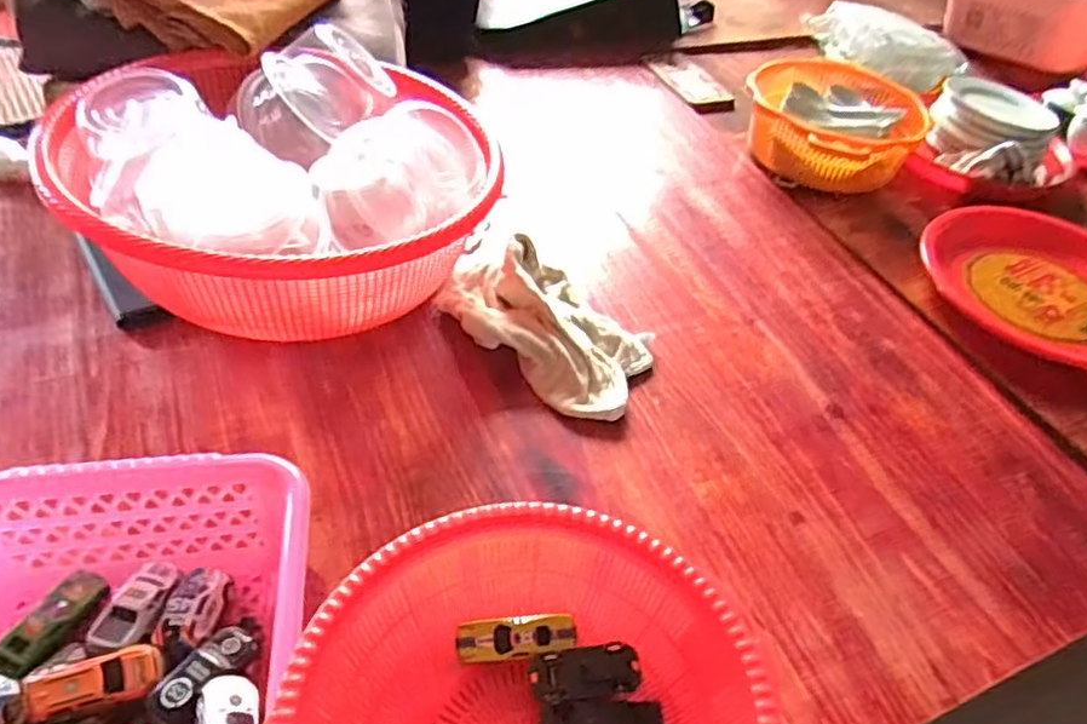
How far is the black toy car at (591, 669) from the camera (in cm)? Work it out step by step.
Opposite edges: (530, 681), (639, 665)
Actual span ≈ 6.5 cm
Apparent span = sqrt((639 - 530)^2 + (681 - 665)^2) = 110 px
Focal length ≈ 740 px
Distance = focal length * actual span / apparent span = 740 * 6.5 / 110 = 43.7 cm
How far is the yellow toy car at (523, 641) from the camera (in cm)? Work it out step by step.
Opposite edges: (454, 644), (576, 631)
Actual span ≈ 7.5 cm
Apparent span = sqrt((576 - 454)^2 + (644 - 631)^2) = 123 px
Distance = focal length * actual span / apparent span = 740 * 7.5 / 123 = 45.1 cm
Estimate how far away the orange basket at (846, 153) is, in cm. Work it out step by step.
Opposite edges: (748, 125), (930, 125)
Actual span ≈ 22.4 cm
Apparent span = 930 - 748 = 182 px
Distance = focal length * actual span / apparent span = 740 * 22.4 / 182 = 91.1 cm
